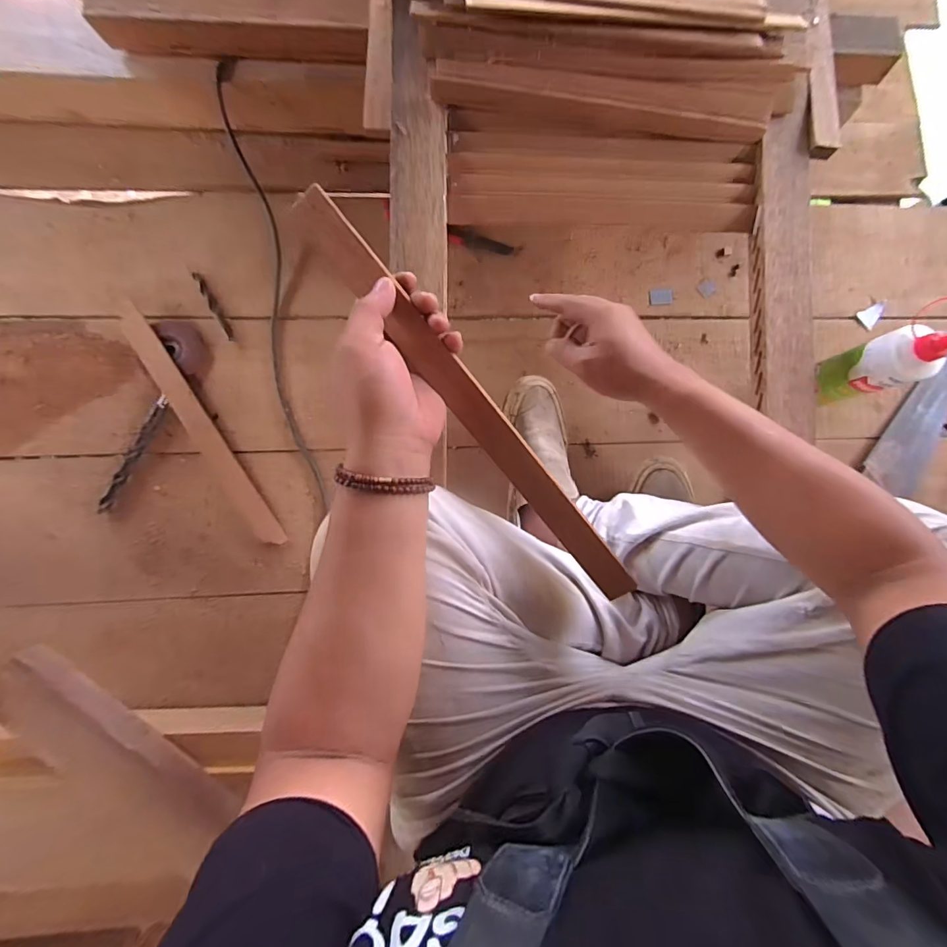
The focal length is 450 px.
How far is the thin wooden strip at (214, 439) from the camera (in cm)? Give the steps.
Edge pixels: (122, 309), (277, 545)
Physical size ~ 38.7 cm
Size in pixels = sqrt((277 - 122)**2 + (545 - 309)**2) = 282 px
Depth = focal length * physical size / size in pixels = 450 * 38.7 / 282 = 61.8 cm
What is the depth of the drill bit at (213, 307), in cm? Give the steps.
Edge pixels: (195, 272), (233, 341)
Physical size ~ 11.3 cm
Size in pixels = sqrt((233 - 195)**2 + (341 - 272)**2) = 79 px
Depth = focal length * physical size / size in pixels = 450 * 11.3 / 79 = 64.4 cm
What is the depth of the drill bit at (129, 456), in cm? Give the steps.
Edge pixels: (166, 400), (98, 513)
Physical size ~ 17.7 cm
Size in pixels = sqrt((166 - 98)**2 + (513 - 400)**2) = 132 px
Depth = focal length * physical size / size in pixels = 450 * 17.7 / 132 = 60.3 cm
